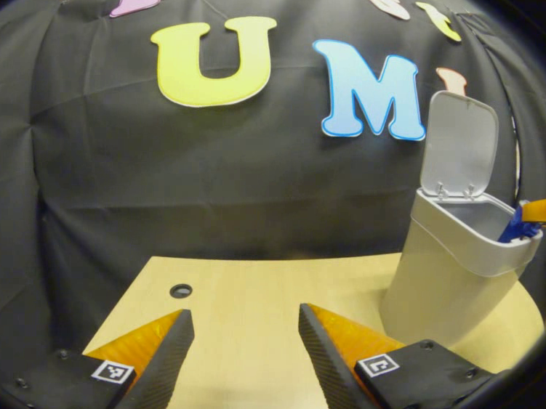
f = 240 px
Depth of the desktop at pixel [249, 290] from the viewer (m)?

about 0.531 meters

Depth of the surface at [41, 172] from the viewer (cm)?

about 57.2 centimeters

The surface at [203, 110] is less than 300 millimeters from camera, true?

no

